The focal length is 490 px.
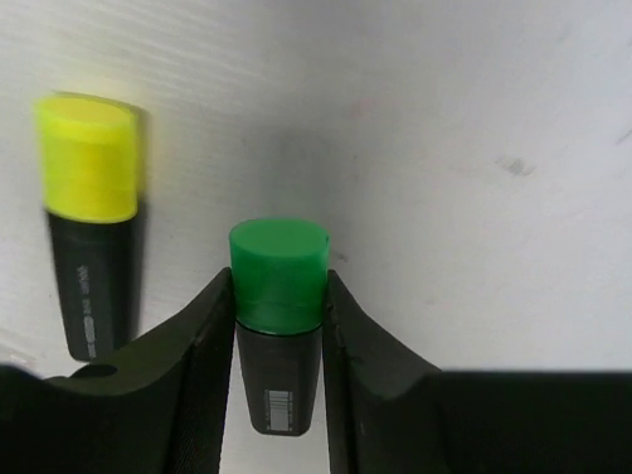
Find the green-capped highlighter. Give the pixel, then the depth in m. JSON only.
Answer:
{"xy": [280, 283], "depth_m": 0.128}

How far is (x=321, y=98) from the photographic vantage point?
0.14 m

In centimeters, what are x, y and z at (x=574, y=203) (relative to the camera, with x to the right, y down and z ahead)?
(8.0, -1.0, 15.4)

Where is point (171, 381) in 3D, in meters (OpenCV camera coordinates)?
(-0.021, 0.021, 0.071)

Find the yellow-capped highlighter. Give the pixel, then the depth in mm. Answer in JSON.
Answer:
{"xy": [90, 219], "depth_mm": 140}

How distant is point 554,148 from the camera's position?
0.14 metres

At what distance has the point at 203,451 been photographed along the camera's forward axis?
8.9 cm

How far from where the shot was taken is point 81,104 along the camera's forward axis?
5.08 inches

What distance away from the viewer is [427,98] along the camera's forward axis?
0.14 metres

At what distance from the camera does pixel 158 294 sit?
179mm

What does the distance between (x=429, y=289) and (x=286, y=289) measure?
6.7 centimetres

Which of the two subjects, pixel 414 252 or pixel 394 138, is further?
pixel 414 252

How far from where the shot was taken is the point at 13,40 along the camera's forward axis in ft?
0.41

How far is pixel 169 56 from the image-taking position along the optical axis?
5.07 inches

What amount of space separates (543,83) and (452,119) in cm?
2.5

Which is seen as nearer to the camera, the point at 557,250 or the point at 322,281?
the point at 322,281

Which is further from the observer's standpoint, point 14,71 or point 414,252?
point 414,252

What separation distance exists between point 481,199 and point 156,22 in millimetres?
106

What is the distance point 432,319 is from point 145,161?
115mm
